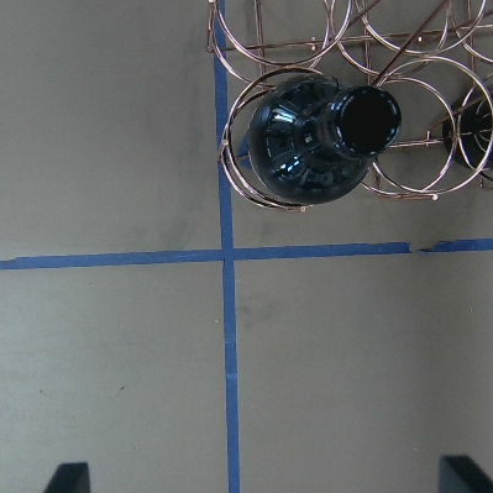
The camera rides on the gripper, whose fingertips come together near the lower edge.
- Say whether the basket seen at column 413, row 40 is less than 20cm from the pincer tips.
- no
